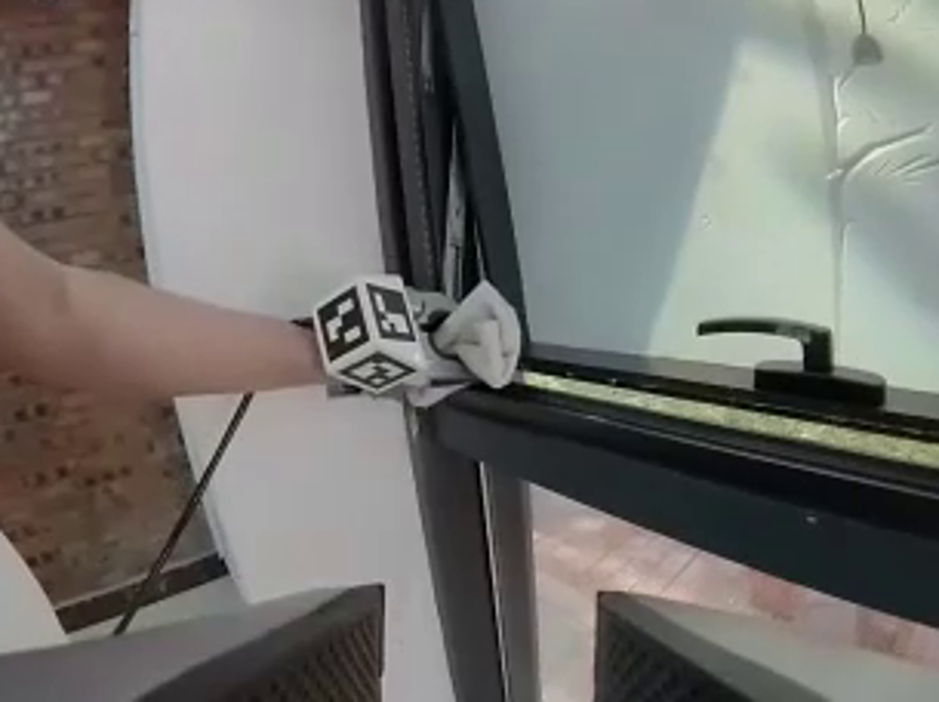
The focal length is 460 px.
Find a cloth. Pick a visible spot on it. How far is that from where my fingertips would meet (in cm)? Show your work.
Where the fingertips would meet: at (468, 586), depth ≈ 10.7 cm
Cloth: at (475, 334), depth ≈ 46.3 cm
Forward = object depth - fingertip depth = 46.3 - 10.7 = 35.6 cm
Right of the fingertips ≈ -1.5 cm
Down from the fingertips ≈ -8.6 cm
Straight-line distance = √(forward² + right² + down²) = √(35.6² + (-1.5)² + (-8.6)²) = 36.7 cm
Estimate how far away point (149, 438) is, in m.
1.29
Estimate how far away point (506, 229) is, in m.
0.56
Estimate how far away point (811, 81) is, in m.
0.29
